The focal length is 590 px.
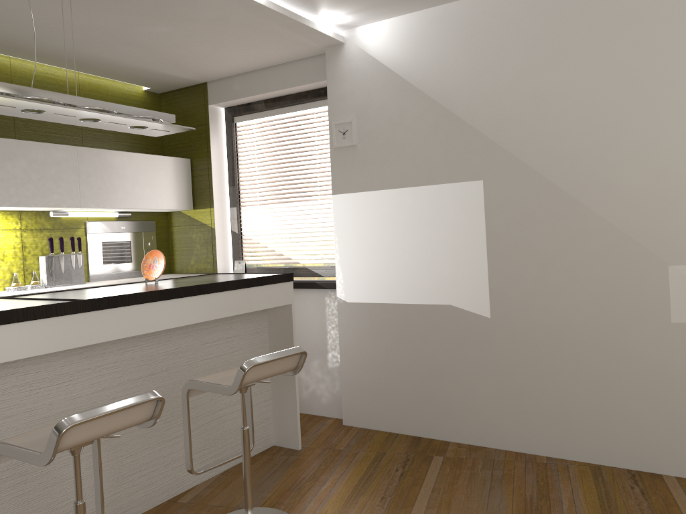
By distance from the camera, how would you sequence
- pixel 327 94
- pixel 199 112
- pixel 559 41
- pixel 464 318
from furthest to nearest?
pixel 199 112 → pixel 327 94 → pixel 464 318 → pixel 559 41

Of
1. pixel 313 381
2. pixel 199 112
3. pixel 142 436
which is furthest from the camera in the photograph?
pixel 199 112

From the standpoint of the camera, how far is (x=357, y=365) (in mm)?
4157

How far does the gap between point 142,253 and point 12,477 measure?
2.72 m

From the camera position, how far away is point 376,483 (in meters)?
3.23

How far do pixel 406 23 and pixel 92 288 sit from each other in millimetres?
2498

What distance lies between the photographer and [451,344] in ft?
12.4

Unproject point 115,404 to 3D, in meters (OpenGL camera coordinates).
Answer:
(-0.73, -0.47, -1.90)

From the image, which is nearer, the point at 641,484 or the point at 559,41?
the point at 641,484

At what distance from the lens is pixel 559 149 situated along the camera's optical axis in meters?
3.36

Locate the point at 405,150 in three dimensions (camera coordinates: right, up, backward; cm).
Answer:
(41, 69, -386)

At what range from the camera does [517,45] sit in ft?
11.3

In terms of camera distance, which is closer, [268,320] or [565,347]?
[565,347]

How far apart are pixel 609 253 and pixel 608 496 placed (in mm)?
1252

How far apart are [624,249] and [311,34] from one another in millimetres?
2315

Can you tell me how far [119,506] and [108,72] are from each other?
3.14 m

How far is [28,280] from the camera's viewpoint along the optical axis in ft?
13.7

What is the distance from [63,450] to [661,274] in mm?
2888

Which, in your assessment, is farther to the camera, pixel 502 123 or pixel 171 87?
pixel 171 87

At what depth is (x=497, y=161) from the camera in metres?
3.55

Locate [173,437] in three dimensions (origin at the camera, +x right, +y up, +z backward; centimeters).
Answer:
(-91, -97, -318)

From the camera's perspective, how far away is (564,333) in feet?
11.2

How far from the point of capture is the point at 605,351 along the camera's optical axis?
3.29 metres
